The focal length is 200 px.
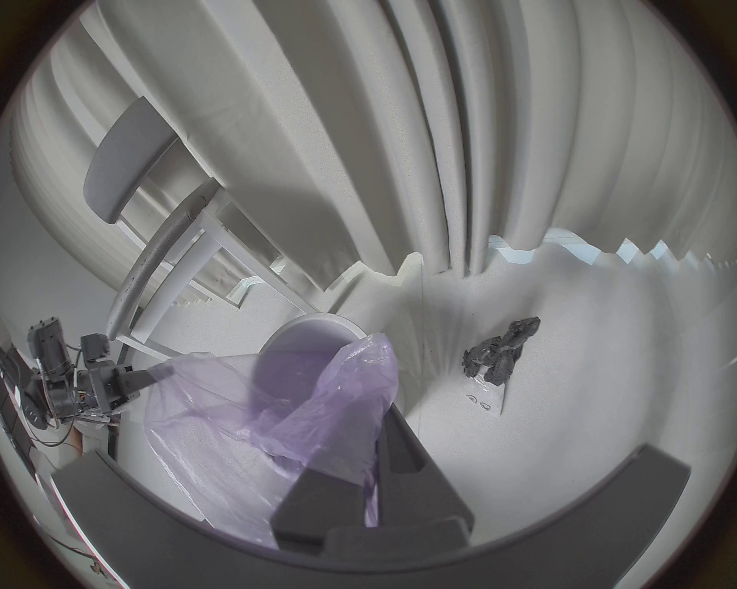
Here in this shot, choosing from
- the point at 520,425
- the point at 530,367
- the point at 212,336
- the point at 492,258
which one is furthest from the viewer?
the point at 212,336

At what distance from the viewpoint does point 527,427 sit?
27.7cm

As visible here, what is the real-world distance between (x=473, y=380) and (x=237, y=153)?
1.976ft

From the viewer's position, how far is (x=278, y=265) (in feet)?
2.715

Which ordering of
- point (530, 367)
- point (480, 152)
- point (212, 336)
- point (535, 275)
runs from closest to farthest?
point (480, 152)
point (530, 367)
point (535, 275)
point (212, 336)

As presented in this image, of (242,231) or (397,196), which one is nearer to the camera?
(397,196)

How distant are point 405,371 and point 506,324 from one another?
0.256m

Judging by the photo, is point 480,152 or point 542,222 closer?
point 480,152

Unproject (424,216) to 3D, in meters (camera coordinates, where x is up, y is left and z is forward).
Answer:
(0.145, -0.103, 0.342)

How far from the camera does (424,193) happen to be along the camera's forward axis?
0.980ft

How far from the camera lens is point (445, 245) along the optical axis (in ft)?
1.310

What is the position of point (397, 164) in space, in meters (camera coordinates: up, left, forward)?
(0.208, -0.046, 0.279)

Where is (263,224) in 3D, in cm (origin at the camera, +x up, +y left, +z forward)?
(15.5, 23.1, 39.3)

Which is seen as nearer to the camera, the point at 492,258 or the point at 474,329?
the point at 474,329

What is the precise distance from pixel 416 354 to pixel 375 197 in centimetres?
34.9

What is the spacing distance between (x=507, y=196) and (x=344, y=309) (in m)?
0.499

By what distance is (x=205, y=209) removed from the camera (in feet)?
0.791

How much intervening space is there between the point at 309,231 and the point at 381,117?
0.297 m

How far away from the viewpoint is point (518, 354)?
9.93 inches

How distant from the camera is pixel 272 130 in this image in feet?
0.926

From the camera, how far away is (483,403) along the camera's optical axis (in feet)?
1.010

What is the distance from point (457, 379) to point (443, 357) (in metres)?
0.056

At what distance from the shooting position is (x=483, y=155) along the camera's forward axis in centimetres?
21.1
